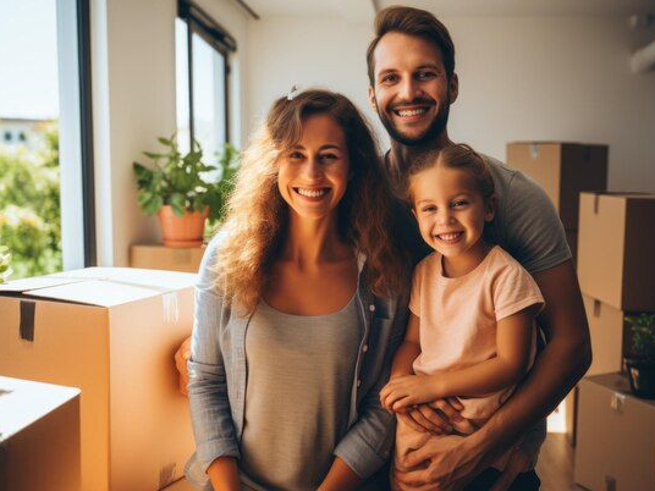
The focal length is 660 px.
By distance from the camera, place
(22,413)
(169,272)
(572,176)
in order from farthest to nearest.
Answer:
(572,176) > (169,272) > (22,413)

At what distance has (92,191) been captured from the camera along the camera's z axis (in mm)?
3371

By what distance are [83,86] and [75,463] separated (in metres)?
2.53

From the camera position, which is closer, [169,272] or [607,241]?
[169,272]

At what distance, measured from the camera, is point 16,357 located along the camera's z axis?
1.74m

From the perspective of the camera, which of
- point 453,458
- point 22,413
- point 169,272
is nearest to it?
point 22,413

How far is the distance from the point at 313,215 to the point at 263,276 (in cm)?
18

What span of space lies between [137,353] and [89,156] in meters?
1.85

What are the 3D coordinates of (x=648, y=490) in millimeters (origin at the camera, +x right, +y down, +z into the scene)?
(1177, 899, 2388)

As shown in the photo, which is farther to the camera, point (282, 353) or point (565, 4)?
point (565, 4)

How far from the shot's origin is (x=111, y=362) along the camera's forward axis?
1681 millimetres

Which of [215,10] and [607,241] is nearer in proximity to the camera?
[607,241]

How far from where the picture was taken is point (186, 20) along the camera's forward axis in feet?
14.6

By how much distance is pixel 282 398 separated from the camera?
143 cm

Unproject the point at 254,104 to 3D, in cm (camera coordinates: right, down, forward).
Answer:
(-71, -138, 642)

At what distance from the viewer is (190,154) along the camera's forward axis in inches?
142

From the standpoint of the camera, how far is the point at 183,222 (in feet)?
11.5

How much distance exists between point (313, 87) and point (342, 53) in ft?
16.3

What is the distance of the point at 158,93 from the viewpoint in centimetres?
388

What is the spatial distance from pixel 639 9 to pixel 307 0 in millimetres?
2941

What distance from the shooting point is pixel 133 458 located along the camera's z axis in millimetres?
1785

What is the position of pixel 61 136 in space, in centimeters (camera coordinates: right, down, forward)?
(-132, -54, 328)

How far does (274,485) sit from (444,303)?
0.55 m
